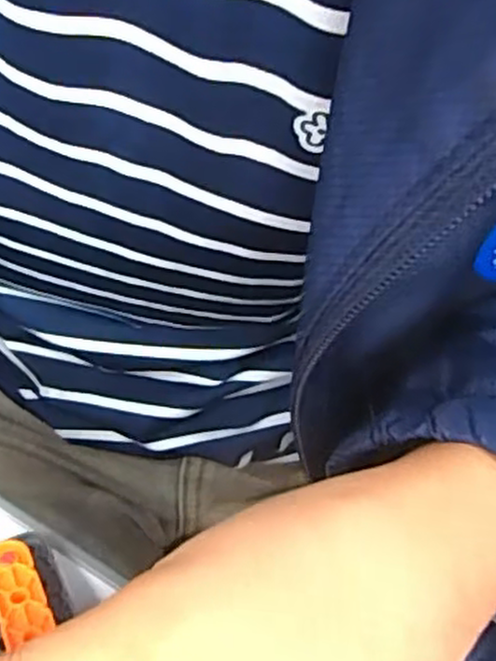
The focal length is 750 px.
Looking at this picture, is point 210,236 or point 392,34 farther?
point 210,236

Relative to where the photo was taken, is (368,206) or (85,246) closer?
(368,206)

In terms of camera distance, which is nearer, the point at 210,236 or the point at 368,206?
the point at 368,206

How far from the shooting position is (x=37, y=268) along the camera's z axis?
26.7cm

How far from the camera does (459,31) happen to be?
119 millimetres

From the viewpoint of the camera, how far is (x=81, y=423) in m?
0.34

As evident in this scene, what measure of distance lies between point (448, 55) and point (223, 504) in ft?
0.97

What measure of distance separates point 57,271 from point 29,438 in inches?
5.79

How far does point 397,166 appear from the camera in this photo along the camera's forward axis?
130mm

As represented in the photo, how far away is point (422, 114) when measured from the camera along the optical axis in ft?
0.41

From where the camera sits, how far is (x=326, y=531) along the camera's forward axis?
14.9 cm

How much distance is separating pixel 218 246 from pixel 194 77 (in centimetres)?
5.3

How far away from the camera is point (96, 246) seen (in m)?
0.24

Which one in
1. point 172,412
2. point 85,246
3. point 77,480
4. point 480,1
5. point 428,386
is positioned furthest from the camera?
point 77,480

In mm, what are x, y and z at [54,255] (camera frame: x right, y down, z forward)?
(-68, -26, 255)

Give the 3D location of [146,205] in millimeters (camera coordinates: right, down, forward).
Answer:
(-30, -36, 213)

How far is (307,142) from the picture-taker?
0.18 meters

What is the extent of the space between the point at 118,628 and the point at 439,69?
0.11 meters

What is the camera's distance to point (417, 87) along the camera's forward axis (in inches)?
4.92

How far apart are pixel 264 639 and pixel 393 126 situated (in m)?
0.09

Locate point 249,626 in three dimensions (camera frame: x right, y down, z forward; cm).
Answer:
(0.0, 5.4, 13.8)

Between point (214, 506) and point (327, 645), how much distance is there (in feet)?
0.82

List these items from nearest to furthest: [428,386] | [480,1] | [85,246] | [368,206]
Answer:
[480,1] < [368,206] < [428,386] < [85,246]
